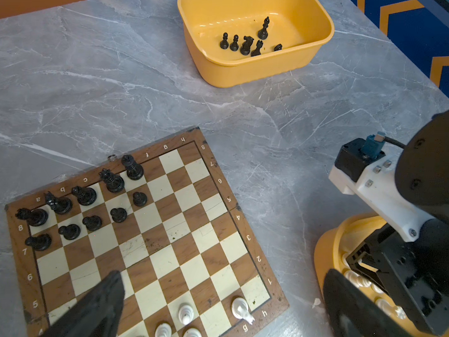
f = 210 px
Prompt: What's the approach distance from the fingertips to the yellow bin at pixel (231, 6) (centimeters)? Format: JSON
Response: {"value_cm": 40.9}

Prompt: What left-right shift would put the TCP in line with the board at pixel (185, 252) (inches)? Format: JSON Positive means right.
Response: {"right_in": -1.7}

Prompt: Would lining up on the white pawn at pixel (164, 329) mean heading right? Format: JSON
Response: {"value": false}

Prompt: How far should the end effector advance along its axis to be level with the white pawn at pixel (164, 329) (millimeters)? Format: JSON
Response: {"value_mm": 58}

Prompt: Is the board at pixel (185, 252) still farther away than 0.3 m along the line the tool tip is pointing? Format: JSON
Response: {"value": false}

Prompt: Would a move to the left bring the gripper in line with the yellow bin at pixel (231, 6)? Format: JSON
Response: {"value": false}

